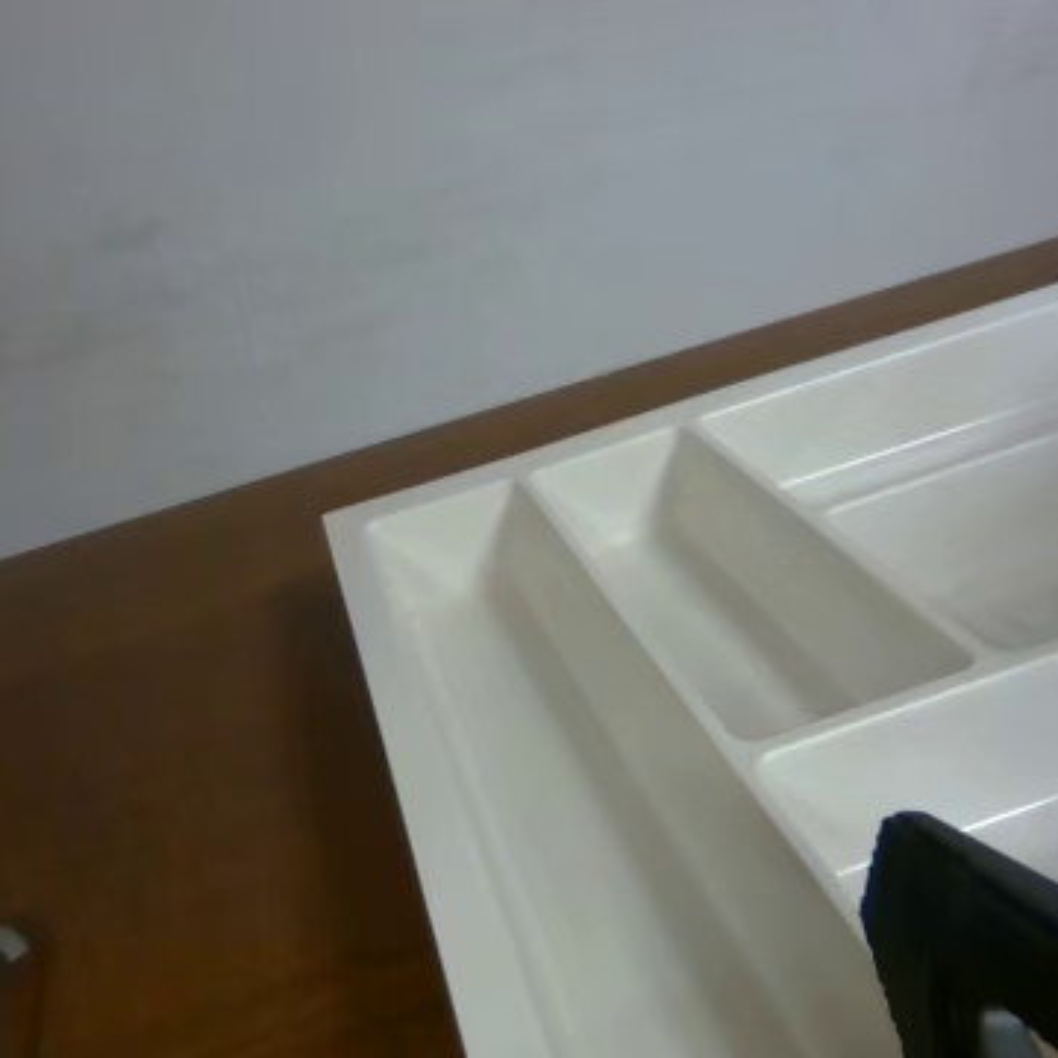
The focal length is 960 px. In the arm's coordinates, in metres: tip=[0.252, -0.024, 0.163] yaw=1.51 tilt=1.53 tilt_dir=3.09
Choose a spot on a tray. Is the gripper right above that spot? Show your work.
Tray: at (768, 586)
Spot straight below the gripper: below the image
Offset right in the image ≈ 0.105 m
Offset up in the image ≈ 0.256 m
Image right, in the arm's axes = (cos(yaw), sin(yaw)) = (cos(1.51), sin(1.51)) = (0.061, 0.998)
Image up, in the arm's axes = (-sin(yaw), cos(yaw)) = (-0.998, 0.061)
Move = offset right · image right + offset up · image up = 0.105 · (0.061, 0.998) + 0.256 · (-0.998, 0.061) = (-0.249, 0.120) m
Target = tip + move = (0.252, -0.024) + (-0.249, 0.120) = (0.003, 0.096) m
Length of the move = √((-0.249)² + 0.120²) = 0.276 m
Lined up (within 0.02 m)? 0.276 ≥ 0.02, so no
